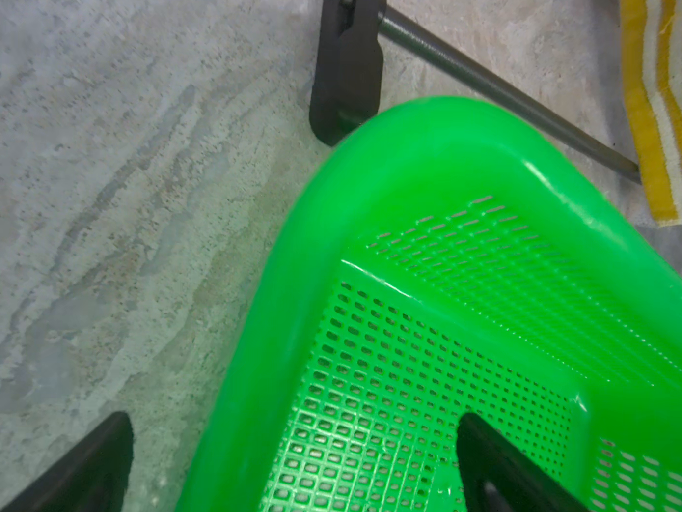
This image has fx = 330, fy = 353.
Operator: The green basket located at (x=460, y=287), left or right of the fingertips, and how much?
Robot: Right 84 mm
Operator: Distance from the jaw tips to the green basket located at (x=460, y=287) along the approach axis?
Robot: Approx. 83 mm
